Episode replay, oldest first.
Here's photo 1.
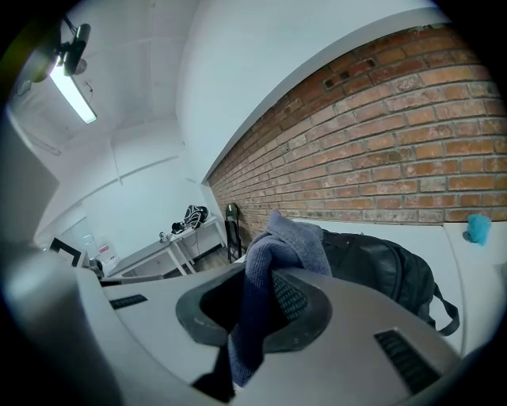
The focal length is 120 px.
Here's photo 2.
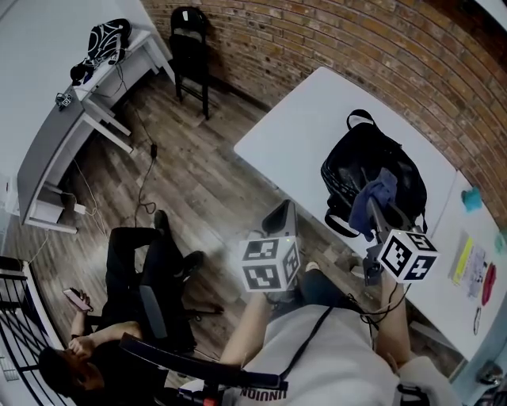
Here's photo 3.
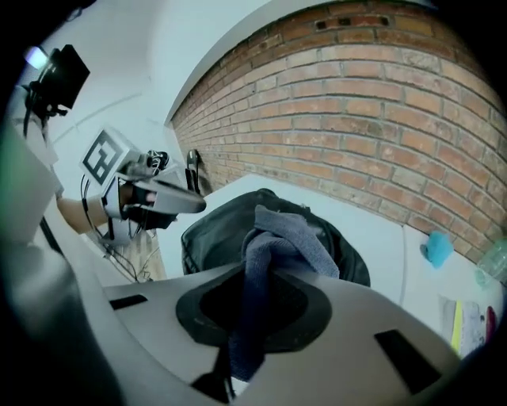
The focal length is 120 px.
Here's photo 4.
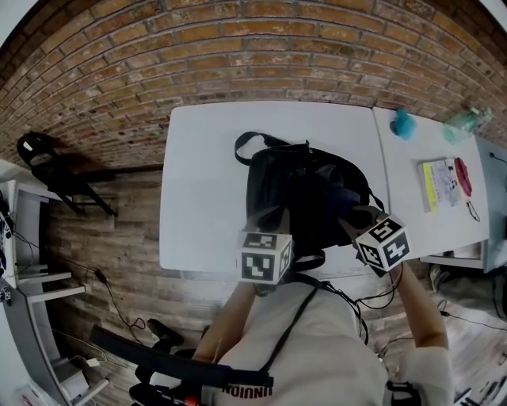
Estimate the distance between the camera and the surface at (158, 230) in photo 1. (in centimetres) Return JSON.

{"estimate_cm": 181.9}

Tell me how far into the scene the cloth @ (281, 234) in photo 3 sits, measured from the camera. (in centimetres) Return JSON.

{"estimate_cm": 10.6}

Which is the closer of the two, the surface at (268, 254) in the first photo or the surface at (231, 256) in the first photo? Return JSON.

{"estimate": "surface at (268, 254) in the first photo"}

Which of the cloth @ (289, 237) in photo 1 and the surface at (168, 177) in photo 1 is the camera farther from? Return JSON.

{"estimate": "surface at (168, 177) in photo 1"}

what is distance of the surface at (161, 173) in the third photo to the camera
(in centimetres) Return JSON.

{"estimate_cm": 145.7}

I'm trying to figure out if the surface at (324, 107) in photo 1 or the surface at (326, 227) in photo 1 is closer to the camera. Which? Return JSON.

{"estimate": "surface at (324, 107) in photo 1"}

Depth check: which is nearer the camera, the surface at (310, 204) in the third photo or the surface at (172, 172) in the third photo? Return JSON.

{"estimate": "surface at (310, 204) in the third photo"}

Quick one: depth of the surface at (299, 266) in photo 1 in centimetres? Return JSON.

{"estimate_cm": 9.4}

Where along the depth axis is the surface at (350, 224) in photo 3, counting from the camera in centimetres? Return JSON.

{"estimate_cm": 32.6}

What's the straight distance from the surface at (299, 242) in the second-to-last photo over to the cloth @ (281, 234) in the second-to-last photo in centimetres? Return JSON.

{"estimate_cm": 1.8}

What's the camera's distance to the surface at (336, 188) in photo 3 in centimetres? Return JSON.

{"estimate_cm": 40.9}

